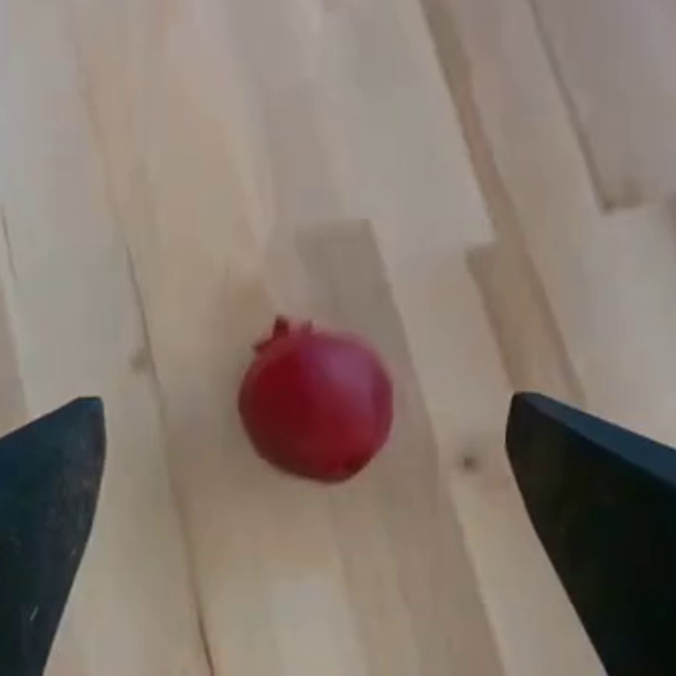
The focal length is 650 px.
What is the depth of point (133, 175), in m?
0.237
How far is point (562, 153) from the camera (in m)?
0.247
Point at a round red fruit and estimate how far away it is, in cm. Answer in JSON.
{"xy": [315, 394], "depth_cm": 18.8}
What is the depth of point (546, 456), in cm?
9.6
